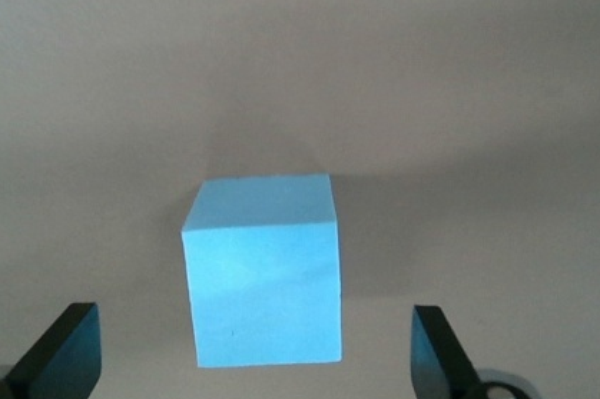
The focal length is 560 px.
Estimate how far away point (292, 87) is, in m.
0.254
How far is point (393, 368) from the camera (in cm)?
28.8
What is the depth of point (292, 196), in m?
0.236
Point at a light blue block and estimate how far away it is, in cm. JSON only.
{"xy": [261, 236], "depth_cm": 20.7}
